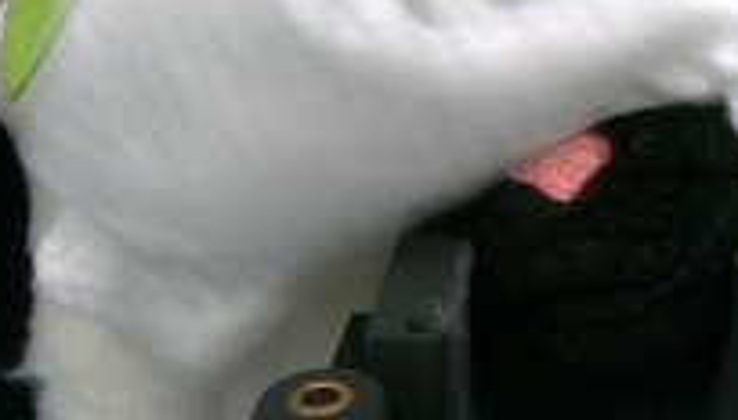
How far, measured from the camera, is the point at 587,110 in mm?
86

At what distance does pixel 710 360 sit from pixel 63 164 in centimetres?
8.0

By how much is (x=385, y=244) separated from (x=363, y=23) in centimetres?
3.0

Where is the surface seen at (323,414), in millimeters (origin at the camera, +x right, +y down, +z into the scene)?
(-3, 16, 63)

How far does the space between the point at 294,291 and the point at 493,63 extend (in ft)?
0.143

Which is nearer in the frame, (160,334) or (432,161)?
(432,161)

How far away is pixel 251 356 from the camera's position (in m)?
0.117

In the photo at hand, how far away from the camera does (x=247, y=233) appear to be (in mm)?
103

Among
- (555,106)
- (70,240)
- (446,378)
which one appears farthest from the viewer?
(70,240)

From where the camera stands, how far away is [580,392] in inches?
3.06

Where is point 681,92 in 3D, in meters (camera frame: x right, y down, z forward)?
(0.035, -0.013, 0.083)

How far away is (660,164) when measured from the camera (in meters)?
0.078

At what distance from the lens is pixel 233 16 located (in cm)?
8.8

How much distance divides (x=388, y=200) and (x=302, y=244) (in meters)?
0.016

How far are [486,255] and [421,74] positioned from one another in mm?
22

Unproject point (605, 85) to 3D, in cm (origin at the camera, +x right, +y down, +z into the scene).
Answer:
(2.6, -1.4, 8.3)

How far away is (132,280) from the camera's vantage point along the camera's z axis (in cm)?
11.1

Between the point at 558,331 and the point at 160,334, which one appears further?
the point at 160,334

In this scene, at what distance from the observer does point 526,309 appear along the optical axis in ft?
0.249

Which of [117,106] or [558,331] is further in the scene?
[117,106]

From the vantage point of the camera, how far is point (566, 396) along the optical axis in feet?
0.258

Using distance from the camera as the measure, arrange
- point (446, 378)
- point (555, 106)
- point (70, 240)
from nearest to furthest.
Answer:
1. point (446, 378)
2. point (555, 106)
3. point (70, 240)
